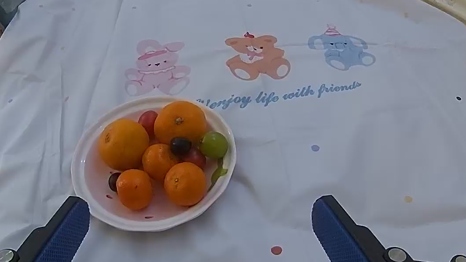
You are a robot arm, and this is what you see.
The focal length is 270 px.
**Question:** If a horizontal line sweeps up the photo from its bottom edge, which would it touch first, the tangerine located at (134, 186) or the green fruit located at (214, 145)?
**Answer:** the tangerine

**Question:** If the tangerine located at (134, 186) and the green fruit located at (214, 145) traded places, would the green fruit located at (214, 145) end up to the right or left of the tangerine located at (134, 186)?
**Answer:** left

